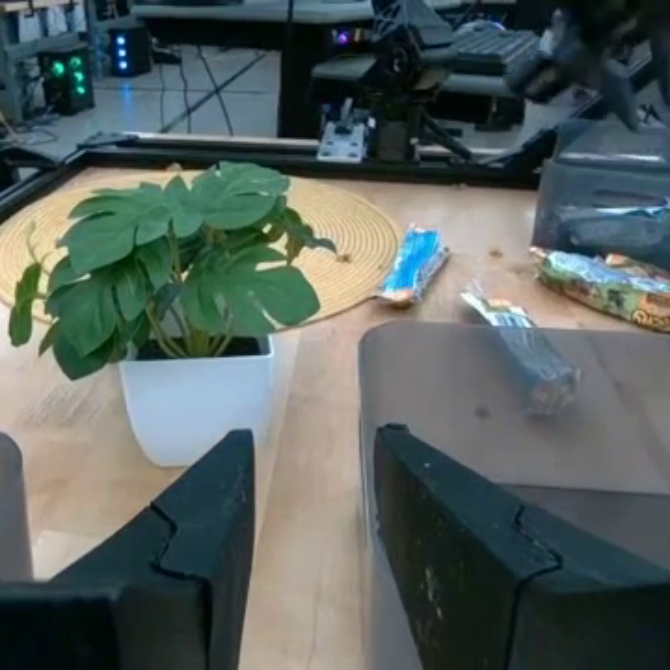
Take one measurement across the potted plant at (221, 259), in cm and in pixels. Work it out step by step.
Real size ≈ 10.5 cm
Opposite edges: (122, 376), (288, 181)
Apparent size = √((288 − 122)² + (376 − 181)²) = 256 px
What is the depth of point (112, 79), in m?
5.39
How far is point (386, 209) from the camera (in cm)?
59.7
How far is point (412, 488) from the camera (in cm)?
8.5
